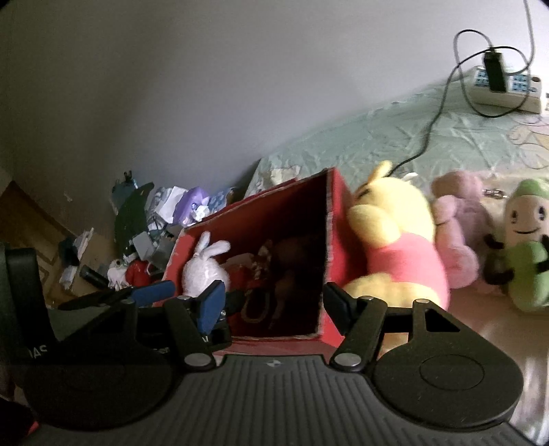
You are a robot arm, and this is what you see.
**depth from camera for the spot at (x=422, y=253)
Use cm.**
18.0cm.

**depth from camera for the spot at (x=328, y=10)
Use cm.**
36.6cm.

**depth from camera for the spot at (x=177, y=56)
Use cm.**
50.4cm.

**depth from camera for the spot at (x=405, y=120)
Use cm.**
42.9cm.

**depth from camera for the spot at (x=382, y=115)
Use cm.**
48.5cm.

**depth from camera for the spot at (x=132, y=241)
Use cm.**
69.4cm.

